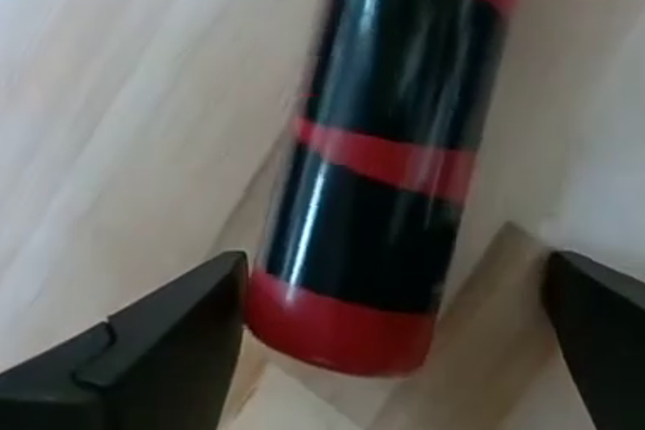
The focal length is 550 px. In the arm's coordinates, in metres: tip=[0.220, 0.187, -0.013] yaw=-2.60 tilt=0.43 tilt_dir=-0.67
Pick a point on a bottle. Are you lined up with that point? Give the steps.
Bottle: at (353, 264)
Spot straight below the gripper: (403, 273)
Gap right in the image ≈ -0.005 m
Gap up in the image ≈ 0.004 m
Image right, in the arm's axes = (cos(yaw), sin(yaw)) = (cos(-2.60), sin(-2.60)) = (-0.857, -0.516)
Image up, in the arm's axes = (-sin(yaw), cos(yaw)) = (0.516, -0.857)
Move = gap right * image right + gap up * image up = -0.005 * (-0.857, -0.516) + 0.004 * (0.516, -0.857) = (0.006, -0.001) m
Goal = tip + move = (0.220, 0.187) + (0.006, -0.001) = (0.226, 0.186) m
Distance to move = sqrt(0.006^2 + (-0.001)^2) = 0.006 m
Lined up (within 0.02 m)? 0.006 < 0.02, so yes
